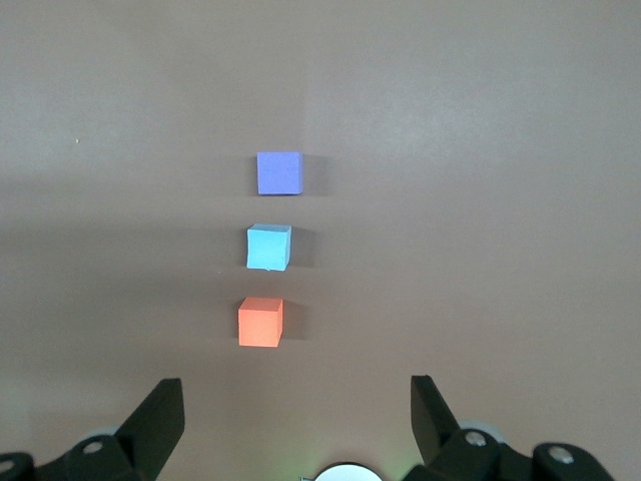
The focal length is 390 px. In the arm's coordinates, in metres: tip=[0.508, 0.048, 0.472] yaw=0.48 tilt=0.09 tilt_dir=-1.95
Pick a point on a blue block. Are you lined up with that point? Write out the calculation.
Blue block: at (267, 241)
Spot straight below the gripper: (334, 227)
Offset right in the picture ≈ -0.096 m
Offset up in the picture ≈ -0.011 m
Picture right, in the arm's axes = (cos(yaw), sin(yaw)) = (cos(0.48), sin(0.48)) = (0.887, 0.462)
Picture up, in the arm's axes = (-sin(yaw), cos(yaw)) = (-0.462, 0.887)
Move = offset right · picture right + offset up · picture up = -0.096 · (0.887, 0.462) + (-0.011) · (-0.462, 0.887) = (-0.080, -0.054) m
Target = tip + move = (0.508, 0.048) + (-0.080, -0.054) = (0.428, -0.006) m
Length of the move = √((-0.080)² + (-0.054)²) = 0.097 m
Lined up (within 0.02 m)? 0.097 ≥ 0.02, so no
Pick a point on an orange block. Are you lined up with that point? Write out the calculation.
Orange block: at (258, 313)
Spot straight below the gripper: (334, 227)
Offset right in the picture ≈ -0.115 m
Offset up in the picture ≈ -0.126 m
Picture right, in the arm's axes = (cos(yaw), sin(yaw)) = (cos(0.48), sin(0.48)) = (0.887, 0.462)
Picture up, in the arm's axes = (-sin(yaw), cos(yaw)) = (-0.462, 0.887)
Move = offset right · picture right + offset up · picture up = -0.115 · (0.887, 0.462) + (-0.126) · (-0.462, 0.887) = (-0.044, -0.165) m
Target = tip + move = (0.508, 0.048) + (-0.044, -0.165) = (0.464, -0.117) m
Length of the move = √((-0.044)² + (-0.165)²) = 0.171 m
Lined up (within 0.02 m)? 0.171 ≥ 0.02, so no
